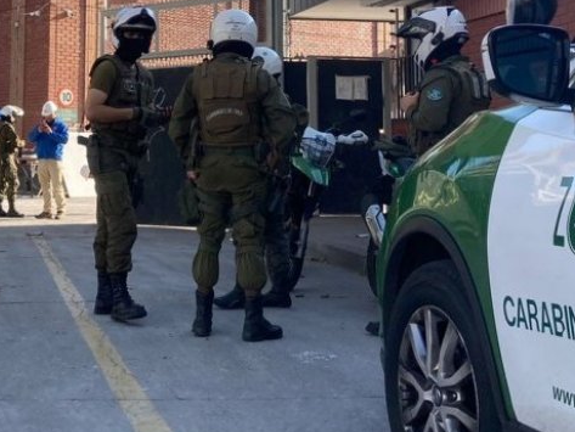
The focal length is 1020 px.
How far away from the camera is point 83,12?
25052 mm

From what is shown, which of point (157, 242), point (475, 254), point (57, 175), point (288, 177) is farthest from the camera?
point (57, 175)

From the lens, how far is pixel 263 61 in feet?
24.3

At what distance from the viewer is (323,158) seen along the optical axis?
7.65 m

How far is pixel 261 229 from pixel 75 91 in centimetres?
1955

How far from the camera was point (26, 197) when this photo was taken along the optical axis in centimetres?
2271

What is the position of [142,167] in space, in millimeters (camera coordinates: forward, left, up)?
(14010, 1998, 672)

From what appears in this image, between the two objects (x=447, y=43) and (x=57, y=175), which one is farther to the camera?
(x=57, y=175)

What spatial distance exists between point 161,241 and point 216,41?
21.1 ft

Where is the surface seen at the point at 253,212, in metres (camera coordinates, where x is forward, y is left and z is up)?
(6.27, 0.21, 0.02)

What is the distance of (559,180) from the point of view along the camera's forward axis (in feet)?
9.31

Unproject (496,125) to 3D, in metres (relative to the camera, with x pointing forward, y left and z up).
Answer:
(3.37, -0.69, 0.30)

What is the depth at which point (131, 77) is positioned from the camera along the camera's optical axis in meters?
7.00

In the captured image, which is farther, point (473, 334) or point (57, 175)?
point (57, 175)

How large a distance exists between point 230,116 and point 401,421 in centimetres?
289

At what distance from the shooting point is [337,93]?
13658 millimetres

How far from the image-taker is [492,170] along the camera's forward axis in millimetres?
3221

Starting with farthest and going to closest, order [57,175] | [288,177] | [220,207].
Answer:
[57,175] > [288,177] > [220,207]

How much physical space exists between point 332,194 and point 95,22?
13.3 m

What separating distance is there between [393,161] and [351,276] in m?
3.22

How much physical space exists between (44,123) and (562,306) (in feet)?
45.5

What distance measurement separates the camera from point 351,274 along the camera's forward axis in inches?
392

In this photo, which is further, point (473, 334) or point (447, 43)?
point (447, 43)
